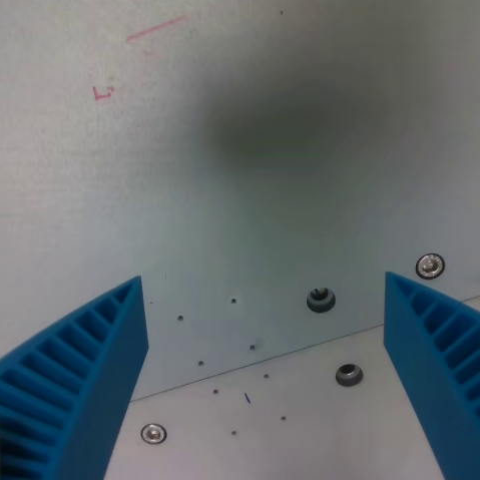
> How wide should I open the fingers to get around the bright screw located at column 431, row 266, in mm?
16 mm
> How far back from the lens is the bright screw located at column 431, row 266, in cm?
36.0 cm
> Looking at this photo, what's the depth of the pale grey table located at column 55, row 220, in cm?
34.9 cm
